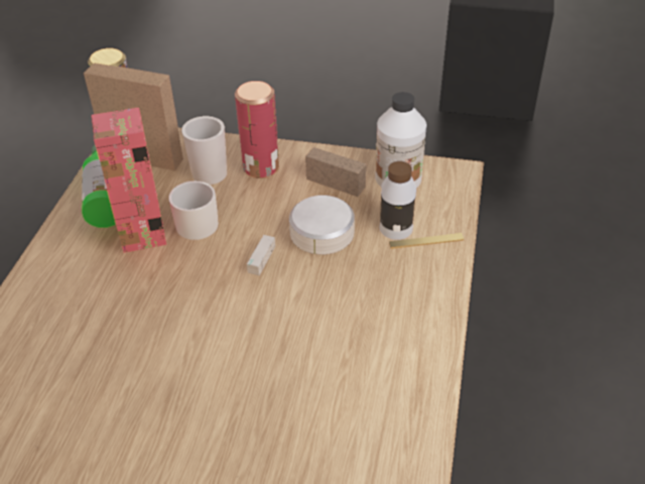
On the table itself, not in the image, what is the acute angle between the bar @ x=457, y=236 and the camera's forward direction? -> 82 deg
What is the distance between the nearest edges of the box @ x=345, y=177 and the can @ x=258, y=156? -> 45 mm
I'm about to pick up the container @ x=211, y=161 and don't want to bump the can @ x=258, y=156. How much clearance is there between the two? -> 20 mm
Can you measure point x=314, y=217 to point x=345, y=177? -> 99 mm
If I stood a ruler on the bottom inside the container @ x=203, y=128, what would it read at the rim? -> 72 mm
